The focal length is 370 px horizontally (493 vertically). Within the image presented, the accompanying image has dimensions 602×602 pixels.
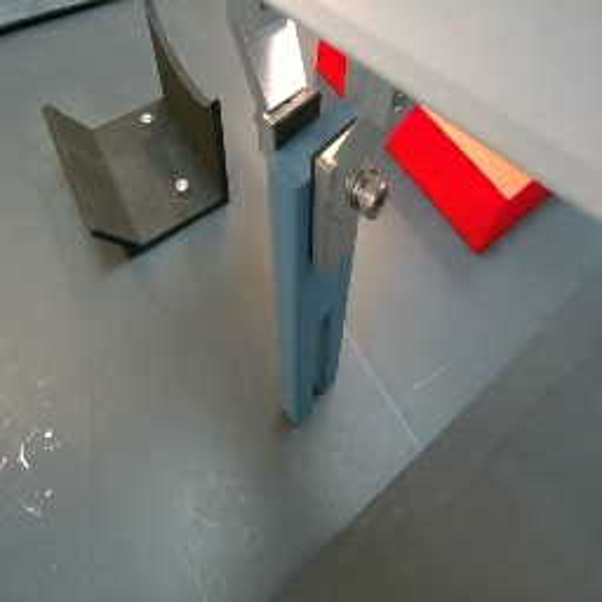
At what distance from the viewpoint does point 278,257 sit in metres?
0.16

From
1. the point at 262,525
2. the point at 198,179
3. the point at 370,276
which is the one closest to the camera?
the point at 262,525

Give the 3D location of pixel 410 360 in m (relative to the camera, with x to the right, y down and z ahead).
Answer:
(0.082, 0.032, 0.259)

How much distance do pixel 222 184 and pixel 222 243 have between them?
1.43 inches

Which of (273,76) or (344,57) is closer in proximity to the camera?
(273,76)

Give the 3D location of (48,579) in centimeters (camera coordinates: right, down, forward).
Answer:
(-13.2, 11.3, 19.6)

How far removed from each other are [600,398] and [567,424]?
2.3 centimetres

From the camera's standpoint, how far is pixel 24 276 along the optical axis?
0.890 ft

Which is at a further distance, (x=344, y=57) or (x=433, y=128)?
(x=344, y=57)

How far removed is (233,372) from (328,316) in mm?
79

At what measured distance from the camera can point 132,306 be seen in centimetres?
26.6

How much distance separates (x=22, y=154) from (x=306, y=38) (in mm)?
302

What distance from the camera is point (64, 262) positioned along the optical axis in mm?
278

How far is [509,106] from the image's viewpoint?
0.202ft

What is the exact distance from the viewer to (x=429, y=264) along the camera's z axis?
29.5 cm

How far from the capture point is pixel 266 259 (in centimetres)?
28.8

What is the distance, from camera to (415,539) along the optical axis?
0.600 ft

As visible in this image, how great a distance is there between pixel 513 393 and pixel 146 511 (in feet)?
0.76

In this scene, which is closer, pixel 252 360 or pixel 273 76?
pixel 273 76

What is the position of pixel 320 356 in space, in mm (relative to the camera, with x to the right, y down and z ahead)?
(17, 26, 233)

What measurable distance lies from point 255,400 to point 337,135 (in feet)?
0.49

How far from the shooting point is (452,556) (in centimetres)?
16.8

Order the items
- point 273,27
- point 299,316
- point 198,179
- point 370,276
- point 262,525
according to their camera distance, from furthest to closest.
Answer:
point 198,179, point 370,276, point 262,525, point 299,316, point 273,27
